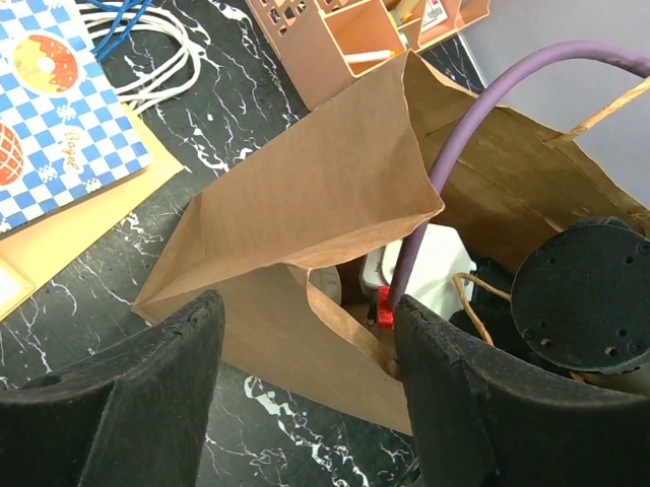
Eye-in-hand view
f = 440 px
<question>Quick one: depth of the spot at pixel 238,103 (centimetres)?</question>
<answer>Maybe 45.1 centimetres.</answer>
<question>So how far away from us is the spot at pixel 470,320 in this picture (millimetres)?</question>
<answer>Estimated at 239 millimetres.</answer>
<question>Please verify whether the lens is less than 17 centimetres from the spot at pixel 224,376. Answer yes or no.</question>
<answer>no</answer>
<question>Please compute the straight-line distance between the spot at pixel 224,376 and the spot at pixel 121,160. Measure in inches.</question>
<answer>Around 8.4 inches, point to point.</answer>
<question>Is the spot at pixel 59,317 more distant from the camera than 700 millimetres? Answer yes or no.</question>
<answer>no</answer>
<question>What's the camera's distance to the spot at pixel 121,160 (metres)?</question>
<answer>That's 0.353 metres.</answer>
